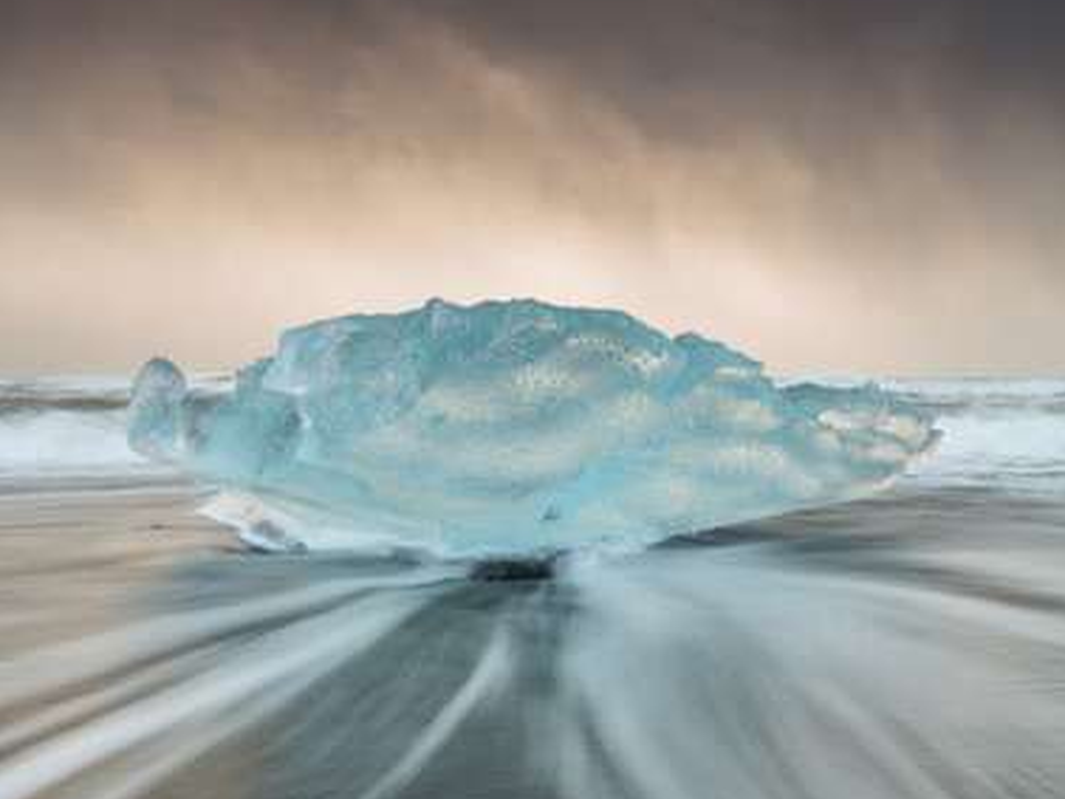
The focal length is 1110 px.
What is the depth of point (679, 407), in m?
2.744
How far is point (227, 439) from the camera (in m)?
2.764
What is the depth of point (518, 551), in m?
2.826
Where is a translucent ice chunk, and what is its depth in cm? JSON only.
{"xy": [518, 433], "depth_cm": 259.9}
